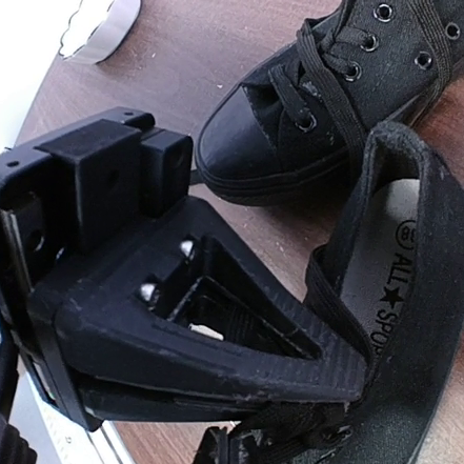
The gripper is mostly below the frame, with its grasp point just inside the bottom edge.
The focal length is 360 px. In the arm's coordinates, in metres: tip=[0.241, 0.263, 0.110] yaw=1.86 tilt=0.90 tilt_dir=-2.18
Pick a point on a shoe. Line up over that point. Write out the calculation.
Shoe: pixel (363, 65)
Spot straight below the gripper: (347, 391)
Error right in the image ~ 0.042 m
Error up in the image ~ 0.143 m
Image right, in the arm's axes = (cos(yaw), sin(yaw)) = (cos(1.86), sin(1.86)) = (-0.285, 0.958)
Image up, in the arm's axes = (-sin(yaw), cos(yaw)) = (-0.958, -0.285)
Move = error right * image right + error up * image up = 0.042 * (-0.285, 0.958) + 0.143 * (-0.958, -0.285) = (-0.149, -0.001) m
New position = tip + move = (0.241, 0.263) + (-0.149, -0.001) = (0.092, 0.262) m
Distance to move = sqrt((-0.149)**2 + (-0.001)**2) = 0.149 m
Lined up already (within 0.02 m)? 0.149 >= 0.02, so no
